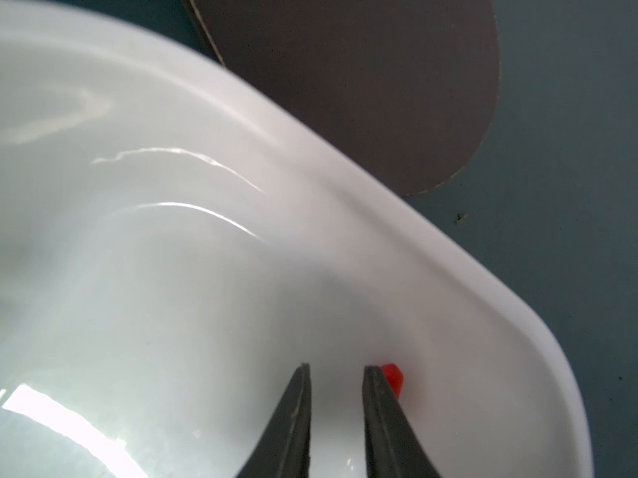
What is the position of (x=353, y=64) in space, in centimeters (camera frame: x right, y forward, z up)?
(1.5, 11.0, 6.8)

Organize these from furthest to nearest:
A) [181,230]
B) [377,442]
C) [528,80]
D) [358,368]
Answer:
[528,80], [358,368], [181,230], [377,442]

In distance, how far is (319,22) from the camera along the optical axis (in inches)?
4.19

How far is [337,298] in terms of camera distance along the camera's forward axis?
4.55 inches

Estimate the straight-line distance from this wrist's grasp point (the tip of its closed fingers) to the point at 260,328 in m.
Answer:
0.03

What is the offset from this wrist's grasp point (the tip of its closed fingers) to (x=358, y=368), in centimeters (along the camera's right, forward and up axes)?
(1.3, 2.1, -0.4)

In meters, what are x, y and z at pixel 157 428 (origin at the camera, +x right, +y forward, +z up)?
(-0.056, 0.097, -0.062)

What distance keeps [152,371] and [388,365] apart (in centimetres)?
9.2

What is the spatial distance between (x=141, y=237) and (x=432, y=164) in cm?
12.0

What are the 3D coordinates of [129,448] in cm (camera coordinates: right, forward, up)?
(-6.4, 9.4, -6.6)

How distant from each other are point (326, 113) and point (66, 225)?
0.09 metres

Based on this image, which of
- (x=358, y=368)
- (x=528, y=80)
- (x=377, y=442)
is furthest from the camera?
(x=528, y=80)

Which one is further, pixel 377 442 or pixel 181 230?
pixel 181 230

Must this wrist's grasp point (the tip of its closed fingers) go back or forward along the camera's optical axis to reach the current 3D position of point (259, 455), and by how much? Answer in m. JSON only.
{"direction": "back", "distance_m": 0.036}

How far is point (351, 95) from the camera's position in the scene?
0.359ft

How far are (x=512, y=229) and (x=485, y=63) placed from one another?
0.272 feet

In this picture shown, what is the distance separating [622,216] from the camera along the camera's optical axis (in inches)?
6.85

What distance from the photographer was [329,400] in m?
0.11

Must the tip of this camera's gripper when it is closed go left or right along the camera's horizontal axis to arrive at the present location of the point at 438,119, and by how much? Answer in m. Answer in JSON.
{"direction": "right", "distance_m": 0.051}

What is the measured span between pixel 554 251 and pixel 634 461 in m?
0.15

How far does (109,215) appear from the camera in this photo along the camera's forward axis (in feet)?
0.29

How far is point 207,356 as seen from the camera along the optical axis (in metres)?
0.10

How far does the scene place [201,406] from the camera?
0.10 metres

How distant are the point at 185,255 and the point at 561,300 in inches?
8.04

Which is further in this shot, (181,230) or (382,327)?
(382,327)

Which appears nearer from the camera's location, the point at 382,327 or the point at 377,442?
the point at 377,442

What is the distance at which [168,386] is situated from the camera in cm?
9.8
